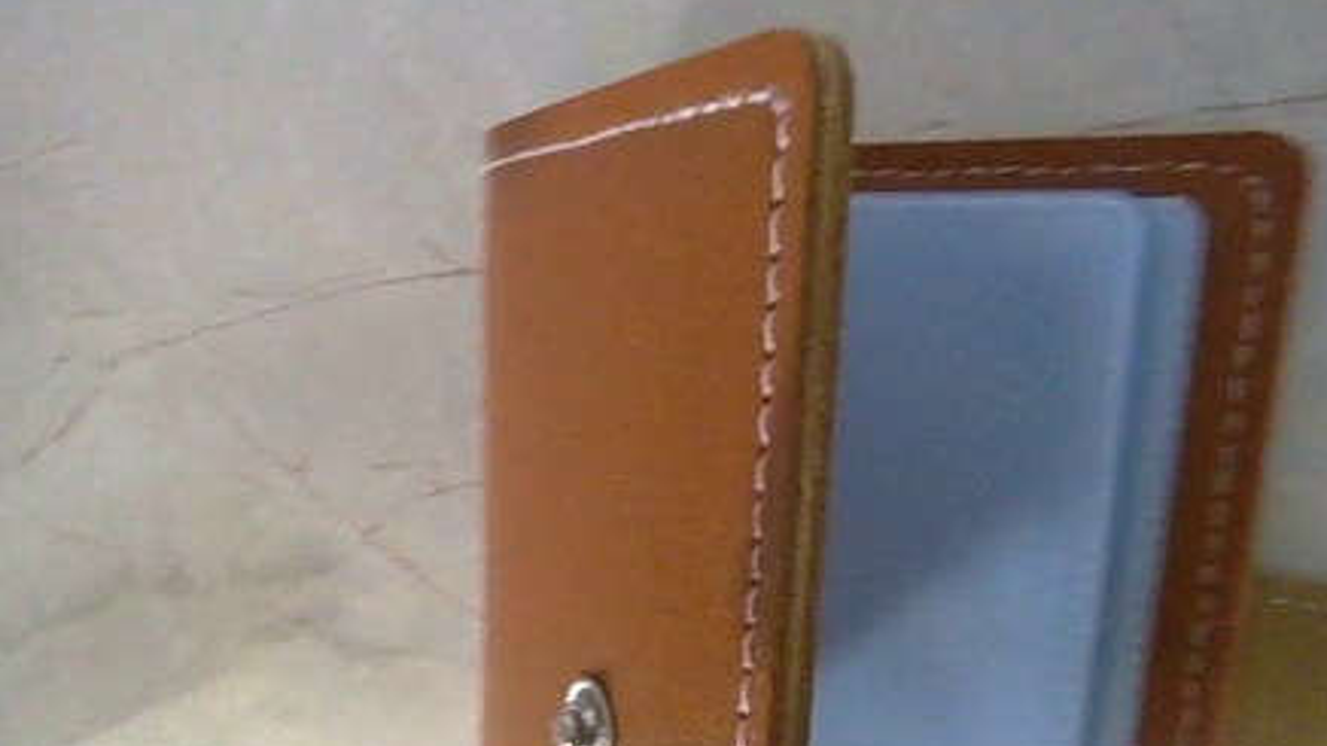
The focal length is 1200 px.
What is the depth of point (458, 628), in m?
0.166
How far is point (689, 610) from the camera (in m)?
0.087
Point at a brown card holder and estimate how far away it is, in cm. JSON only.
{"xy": [665, 208], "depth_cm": 8.8}
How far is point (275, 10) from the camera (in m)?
0.162
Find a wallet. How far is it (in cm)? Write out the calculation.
Position in the image: (868, 528)
Endpoints: (486, 650), (1231, 659)
Apparent span = √((1231 − 486)² + (659 − 650)²) = 745 px
Physical span ≈ 7.6 cm
Distance = focal length × physical span ÷ apparent span = 1200 × 7.6 ÷ 745 = 12.2 cm
